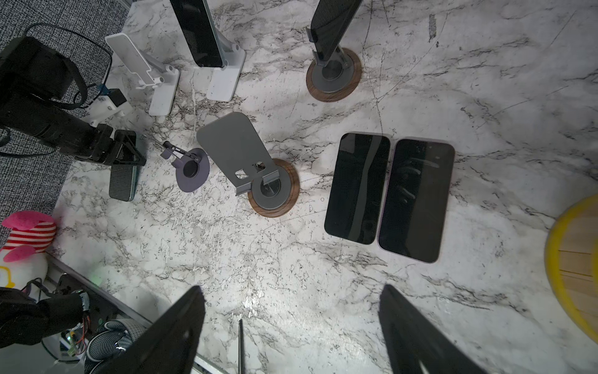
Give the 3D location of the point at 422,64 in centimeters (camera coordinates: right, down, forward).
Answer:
(20.3, -16.7, 32.2)

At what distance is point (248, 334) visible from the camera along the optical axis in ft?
1.058

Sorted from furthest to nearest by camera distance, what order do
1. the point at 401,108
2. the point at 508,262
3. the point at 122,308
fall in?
the point at 122,308, the point at 401,108, the point at 508,262

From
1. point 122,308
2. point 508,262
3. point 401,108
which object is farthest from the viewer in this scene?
point 122,308

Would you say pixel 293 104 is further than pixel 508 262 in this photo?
Yes

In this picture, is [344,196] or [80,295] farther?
[80,295]

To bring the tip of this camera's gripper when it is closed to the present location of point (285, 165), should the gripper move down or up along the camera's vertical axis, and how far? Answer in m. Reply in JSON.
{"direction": "up", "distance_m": 0.076}

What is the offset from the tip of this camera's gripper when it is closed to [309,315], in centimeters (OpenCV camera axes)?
(2.6, 12.9, 20.5)

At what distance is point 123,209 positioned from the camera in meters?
0.476

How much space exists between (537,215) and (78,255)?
840mm

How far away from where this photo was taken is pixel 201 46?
1.247ft

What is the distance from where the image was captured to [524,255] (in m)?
0.238

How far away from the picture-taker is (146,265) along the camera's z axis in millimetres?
419

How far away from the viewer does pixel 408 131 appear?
0.309 metres

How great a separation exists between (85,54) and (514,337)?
1.077m

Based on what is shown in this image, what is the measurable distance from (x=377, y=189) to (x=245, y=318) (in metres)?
0.276

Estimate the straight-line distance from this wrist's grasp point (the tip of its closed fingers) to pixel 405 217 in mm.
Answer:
239

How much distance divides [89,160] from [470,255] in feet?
2.064

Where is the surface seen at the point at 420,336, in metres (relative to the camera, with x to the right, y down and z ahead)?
(0.042, 0.046, 0.067)

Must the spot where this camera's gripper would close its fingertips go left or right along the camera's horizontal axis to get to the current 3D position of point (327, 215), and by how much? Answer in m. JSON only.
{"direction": "right", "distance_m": 0.054}

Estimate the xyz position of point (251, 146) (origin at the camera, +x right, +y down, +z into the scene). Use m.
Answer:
(-0.050, -0.041, 0.265)

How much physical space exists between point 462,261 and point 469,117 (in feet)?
0.587

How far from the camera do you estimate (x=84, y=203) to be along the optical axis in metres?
0.530

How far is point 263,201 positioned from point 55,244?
59.8cm

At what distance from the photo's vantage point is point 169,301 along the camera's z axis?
1.258 feet

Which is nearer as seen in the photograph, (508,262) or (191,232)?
(508,262)

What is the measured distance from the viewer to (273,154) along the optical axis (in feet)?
1.233
